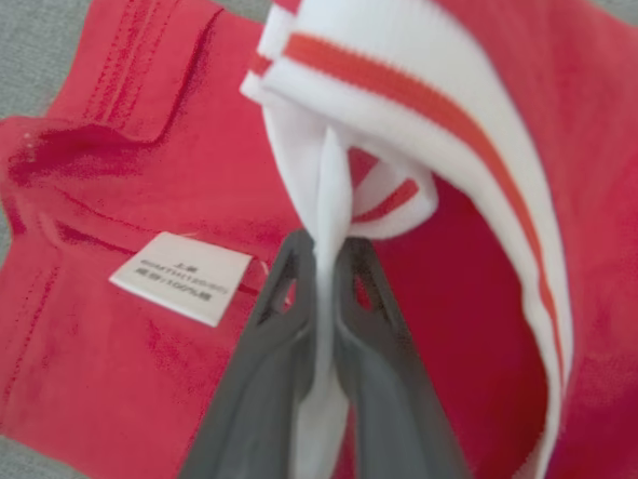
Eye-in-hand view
Is the point at (75, 403) less than 16 inches away from where the picture was taken? Write 1 for yes and 0 for no.

1

depth of the point at (152, 336)
In inches, please. Round it. Say it as you would aloud.

seven inches

I want to know how far the point at (32, 306) is from the camera. In inches, please. Round it. Say it as you would aloud.

seven inches

How far apart are the point at (152, 336) and the point at (457, 401) in real space, point to point, in inches? Round it. Say it as you would aloud.

four inches

Give me the range from the camera to the point at (39, 212). In inches, please. Round it. Say it as you would aloud.

seven inches

